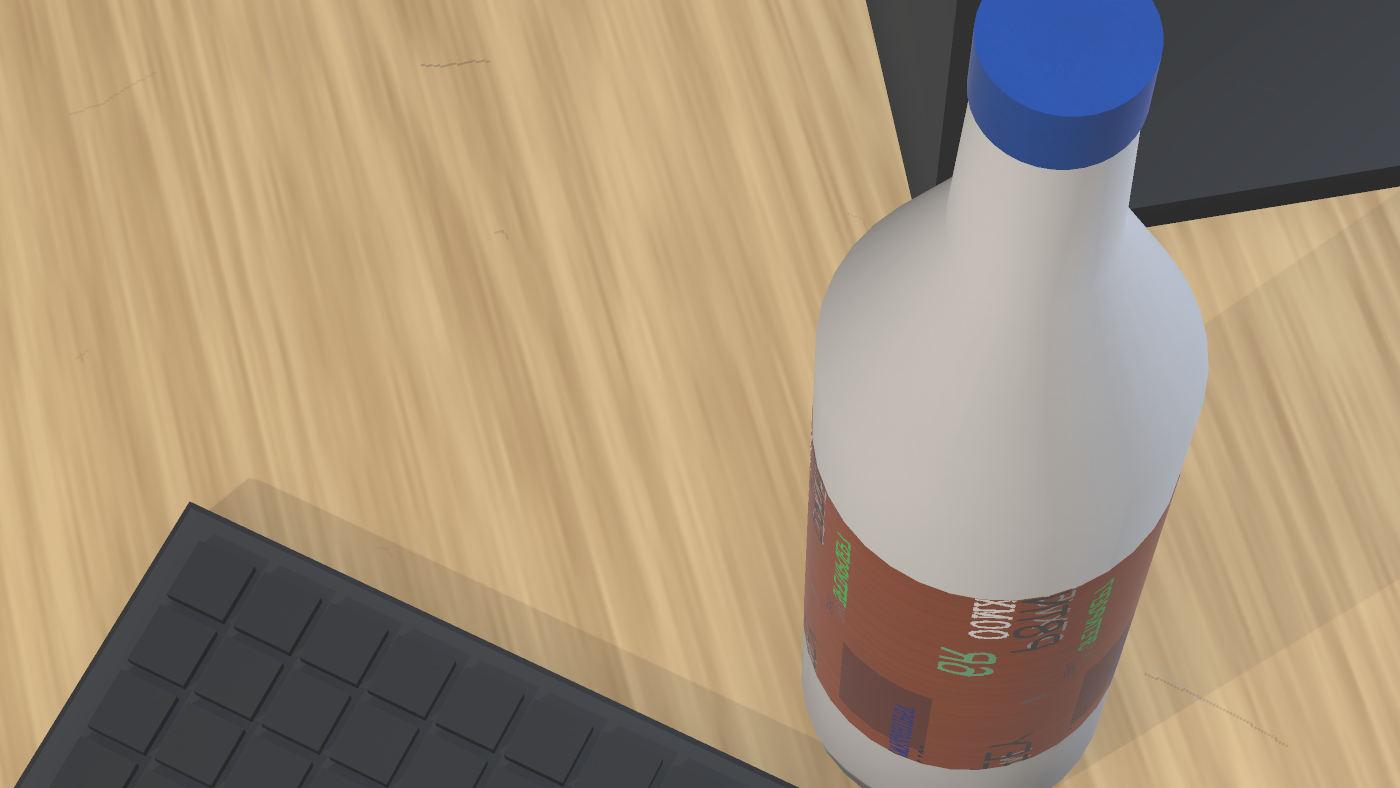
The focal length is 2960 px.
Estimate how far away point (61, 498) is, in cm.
76.6
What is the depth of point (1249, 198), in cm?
78.9
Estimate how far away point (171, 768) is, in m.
0.719
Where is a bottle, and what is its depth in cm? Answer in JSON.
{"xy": [999, 422], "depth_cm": 53.9}
